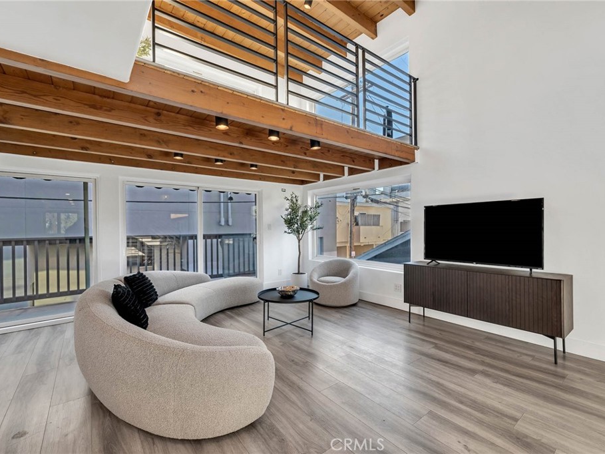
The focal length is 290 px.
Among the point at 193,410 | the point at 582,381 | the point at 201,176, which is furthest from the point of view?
the point at 201,176

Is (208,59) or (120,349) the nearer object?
(120,349)

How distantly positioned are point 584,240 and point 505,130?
143cm

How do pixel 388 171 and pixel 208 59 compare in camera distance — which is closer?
pixel 388 171

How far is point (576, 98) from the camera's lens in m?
2.85

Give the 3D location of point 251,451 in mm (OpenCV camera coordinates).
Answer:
(-299, 1309, 1668)

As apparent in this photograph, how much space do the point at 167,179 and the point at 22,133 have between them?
1.96m

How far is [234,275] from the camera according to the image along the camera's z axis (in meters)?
5.96

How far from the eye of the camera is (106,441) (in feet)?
5.76

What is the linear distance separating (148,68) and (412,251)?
153 inches

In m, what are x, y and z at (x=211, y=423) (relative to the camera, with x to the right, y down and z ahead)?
(-0.55, 1.18, 1.71)

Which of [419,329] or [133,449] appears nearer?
[133,449]

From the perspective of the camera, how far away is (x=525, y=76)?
3.19 meters

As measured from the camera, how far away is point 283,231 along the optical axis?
6.40 m

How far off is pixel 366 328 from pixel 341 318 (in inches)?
19.4

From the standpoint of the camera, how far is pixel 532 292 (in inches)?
109

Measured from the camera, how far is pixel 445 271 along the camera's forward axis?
3.47 m

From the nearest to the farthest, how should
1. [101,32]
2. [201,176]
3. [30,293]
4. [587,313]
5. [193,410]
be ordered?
[101,32] < [193,410] < [587,313] < [30,293] < [201,176]

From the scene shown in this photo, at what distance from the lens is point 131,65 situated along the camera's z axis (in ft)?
5.65

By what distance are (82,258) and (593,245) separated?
6329 mm

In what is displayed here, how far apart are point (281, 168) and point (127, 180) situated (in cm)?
250

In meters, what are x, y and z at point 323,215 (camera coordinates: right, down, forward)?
(0.46, -0.26, 6.32)

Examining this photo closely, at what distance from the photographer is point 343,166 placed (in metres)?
4.74
